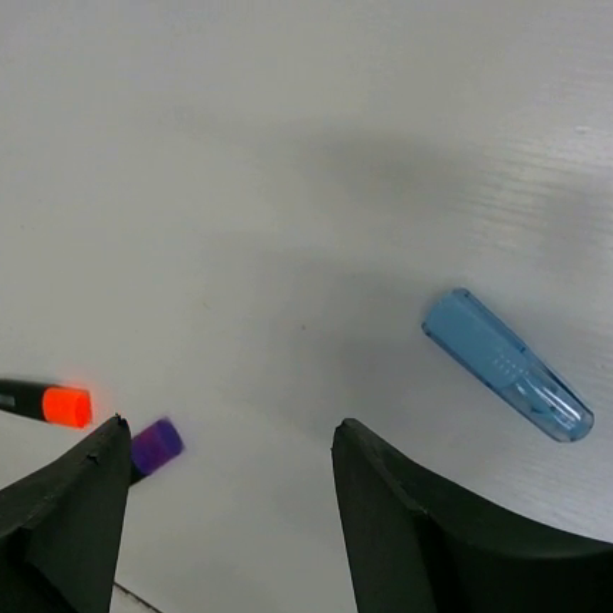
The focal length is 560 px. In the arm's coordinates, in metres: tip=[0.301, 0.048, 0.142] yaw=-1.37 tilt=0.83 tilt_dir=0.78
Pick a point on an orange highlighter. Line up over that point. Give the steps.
Orange highlighter: pixel (40, 401)
Going straight down, the gripper lands at: (394, 340)
Gap right in the image ≈ -0.249 m
Gap up in the image ≈ -0.065 m
Image right, in the arm's axes = (cos(yaw), sin(yaw)) = (cos(-1.37), sin(-1.37)) = (0.199, -0.980)
Image up, in the arm's axes = (-sin(yaw), cos(yaw)) = (0.980, 0.199)
Move = gap right * image right + gap up * image up = -0.249 * (0.199, -0.980) + (-0.065) * (0.980, 0.199) = (-0.113, 0.231) m
Goal = tip + move = (0.301, 0.048) + (-0.113, 0.231) = (0.188, 0.279) m
Length of the move = sqrt((-0.113)^2 + 0.231^2) = 0.257 m
Already lined up (within 0.02 m)? 0.257 >= 0.02, so no
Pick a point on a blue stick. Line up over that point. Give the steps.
Blue stick: pixel (507, 364)
Going straight down, the gripper lands at: (394, 340)
Gap right in the image ≈ 0.053 m
Gap up in the image ≈ -0.005 m
Image right, in the arm's axes = (cos(yaw), sin(yaw)) = (cos(-1.37), sin(-1.37)) = (0.199, -0.980)
Image up, in the arm's axes = (-sin(yaw), cos(yaw)) = (0.980, 0.199)
Move = gap right * image right + gap up * image up = 0.053 * (0.199, -0.980) + (-0.005) * (0.980, 0.199) = (0.006, -0.053) m
Goal = tip + move = (0.301, 0.048) + (0.006, -0.053) = (0.307, -0.005) m
Length of the move = sqrt(0.006^2 + (-0.053)^2) = 0.053 m
Already lined up (within 0.02 m)? 0.053 >= 0.02, so no
